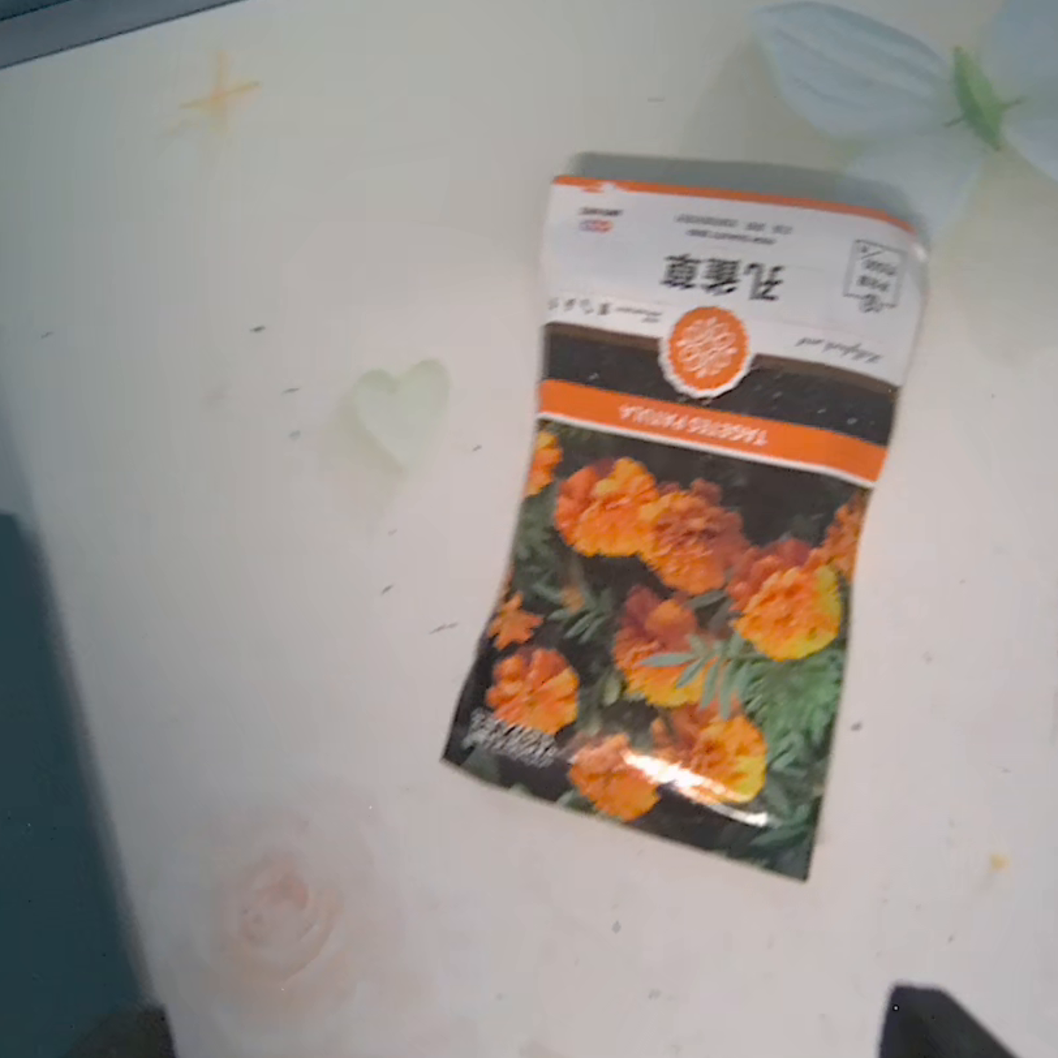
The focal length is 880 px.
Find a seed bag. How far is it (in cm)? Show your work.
Pixel: (730, 315)
Opposite edges: (525, 481), (856, 547)
Size in the image = sqrt((856 - 525)**2 + (547 - 481)**2) = 338 px
True size ~ 9.5 cm
Distance from the camera = focal length * true size / size in the image = 880 * 9.5 / 338 = 24.7 cm
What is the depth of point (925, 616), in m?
0.243
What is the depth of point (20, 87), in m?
0.360
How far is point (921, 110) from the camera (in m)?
0.258
